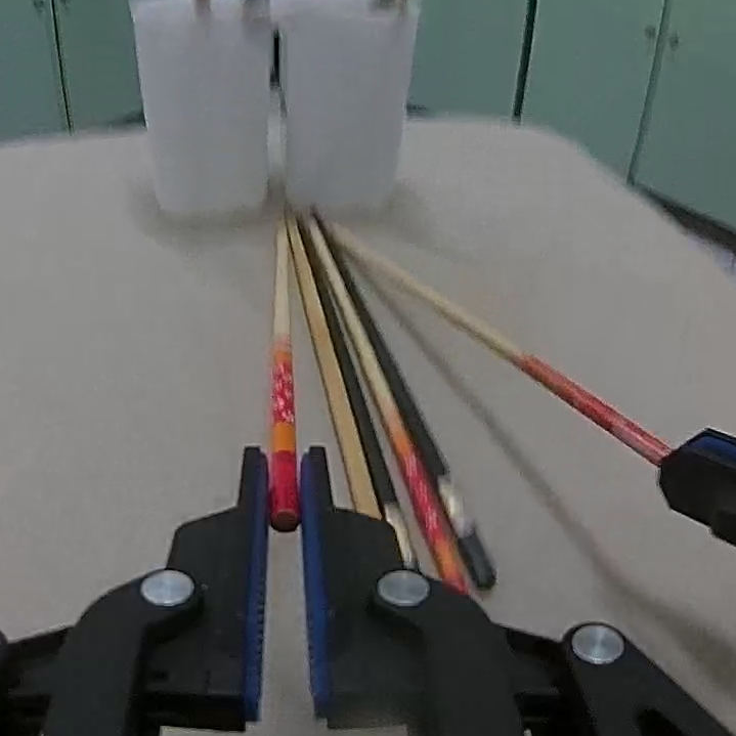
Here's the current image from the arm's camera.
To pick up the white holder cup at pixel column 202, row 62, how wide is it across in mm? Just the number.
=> 66
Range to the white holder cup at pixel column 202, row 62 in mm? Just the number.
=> 296
